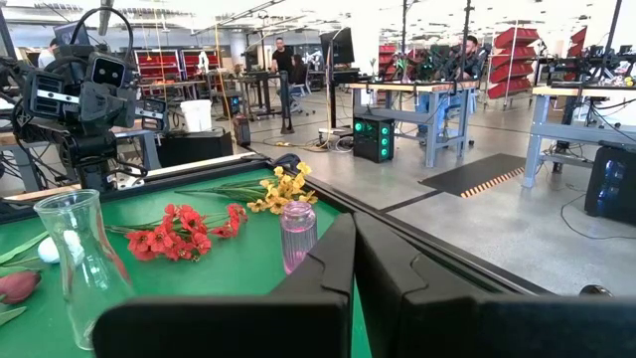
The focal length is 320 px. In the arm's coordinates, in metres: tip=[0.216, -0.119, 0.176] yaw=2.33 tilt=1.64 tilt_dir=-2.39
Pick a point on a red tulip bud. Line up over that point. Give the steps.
Red tulip bud: pixel (18, 283)
Where the gripper would land: below the picture
Offset right in the picture ≈ -0.352 m
Offset up in the picture ≈ 0.216 m
Picture right, in the arm's axes = (cos(yaw), sin(yaw)) = (cos(2.33), sin(2.33)) = (-0.688, 0.725)
Picture up, in the arm's axes = (-sin(yaw), cos(yaw)) = (-0.725, -0.688)
Move = offset right × picture right + offset up × picture up = -0.352 × (-0.688, 0.725) + 0.216 × (-0.725, -0.688) = (0.086, -0.404) m
Target = tip + move = (0.216, -0.119) + (0.086, -0.404) = (0.302, -0.523) m
Distance to move = √(0.086² + (-0.404)²) = 0.413 m
Lined up already (within 0.02 m)? 0.413 ≥ 0.02, so no
